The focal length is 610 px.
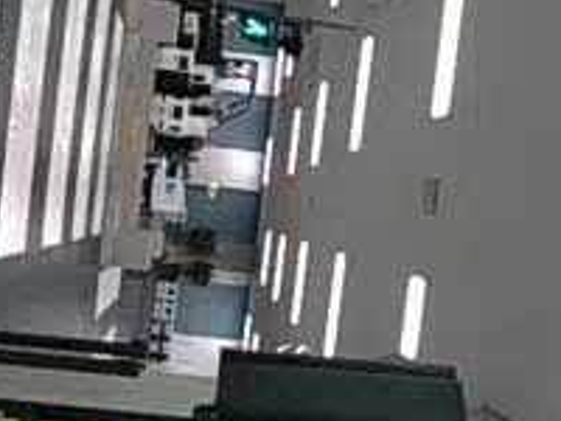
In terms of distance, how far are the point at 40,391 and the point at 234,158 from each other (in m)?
8.347

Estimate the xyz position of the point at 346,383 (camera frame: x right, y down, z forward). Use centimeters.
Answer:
(18.2, 48.9, 172.0)

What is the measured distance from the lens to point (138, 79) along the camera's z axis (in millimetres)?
6639

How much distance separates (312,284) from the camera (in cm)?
779.2

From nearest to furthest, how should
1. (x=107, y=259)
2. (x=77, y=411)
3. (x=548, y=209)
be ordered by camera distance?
(x=77, y=411), (x=548, y=209), (x=107, y=259)

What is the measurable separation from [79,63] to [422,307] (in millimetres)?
3051

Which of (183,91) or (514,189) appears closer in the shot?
(514,189)

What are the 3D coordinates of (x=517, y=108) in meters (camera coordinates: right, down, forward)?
(1.257, -0.545, 3.409)

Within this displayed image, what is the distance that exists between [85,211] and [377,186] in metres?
2.620

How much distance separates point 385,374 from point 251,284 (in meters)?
8.874

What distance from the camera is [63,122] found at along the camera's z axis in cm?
410.9

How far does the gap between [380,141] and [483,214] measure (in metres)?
2.293

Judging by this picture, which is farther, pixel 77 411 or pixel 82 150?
pixel 82 150

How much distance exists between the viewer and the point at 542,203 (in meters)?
3.046

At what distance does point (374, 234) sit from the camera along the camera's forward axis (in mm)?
5617

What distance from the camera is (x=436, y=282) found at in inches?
163.74

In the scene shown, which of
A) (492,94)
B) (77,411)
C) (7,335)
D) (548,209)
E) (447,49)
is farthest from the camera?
(447,49)

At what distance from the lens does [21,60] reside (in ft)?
10.235

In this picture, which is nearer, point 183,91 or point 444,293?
point 444,293

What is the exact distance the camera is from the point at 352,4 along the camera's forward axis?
760.9 cm

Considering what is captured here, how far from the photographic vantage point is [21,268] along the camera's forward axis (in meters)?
3.400

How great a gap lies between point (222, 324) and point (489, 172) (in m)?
7.528

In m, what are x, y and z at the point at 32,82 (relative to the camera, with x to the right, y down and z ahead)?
(-1.400, -0.720, 3.329)
